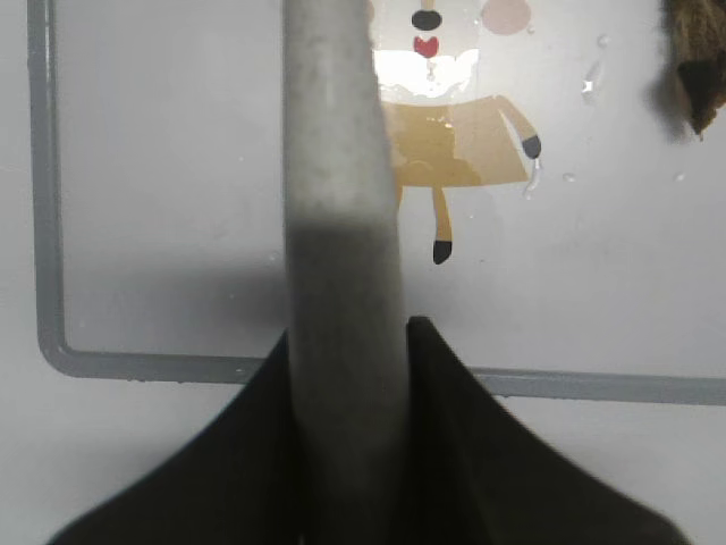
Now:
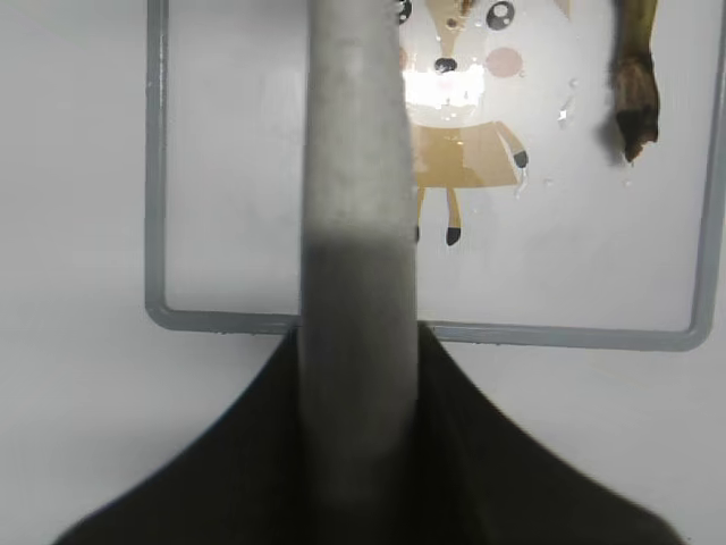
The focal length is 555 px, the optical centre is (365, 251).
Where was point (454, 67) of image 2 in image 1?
[438, 22]
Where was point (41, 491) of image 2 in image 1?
out of view
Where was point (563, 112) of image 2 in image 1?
[588, 83]
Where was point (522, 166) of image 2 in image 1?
[533, 156]
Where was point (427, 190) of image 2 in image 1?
[406, 190]
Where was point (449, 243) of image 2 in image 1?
[437, 261]
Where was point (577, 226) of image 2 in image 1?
[609, 236]
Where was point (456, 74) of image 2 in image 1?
[441, 32]
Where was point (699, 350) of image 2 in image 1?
out of view
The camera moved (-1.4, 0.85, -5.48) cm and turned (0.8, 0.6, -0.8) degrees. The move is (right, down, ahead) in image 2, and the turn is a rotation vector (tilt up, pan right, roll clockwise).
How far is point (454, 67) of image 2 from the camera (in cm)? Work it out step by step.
Match in image 1: (438, 22)
Lens distortion: small
With the camera's turn undone = (438, 22) rotated by (-0.8, -0.6, 0.8) degrees = (435, 32)
Disparity in y = 32 - 67 = -35 px
Pixels from centre = 32 - 251 = -219 px
Depth = (focal length * move down - pixels from centre * move ahead) / disparity = (555 * 0.85 - (-219) * (-5.48)) / (-35) = (471.75 - 1200.12) / (-35) = -728.37 / (-35) = 20.8 cm
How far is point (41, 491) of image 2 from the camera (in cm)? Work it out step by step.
Match in image 1: out of view, so can't triangulate
Depth: about 24.4 cm
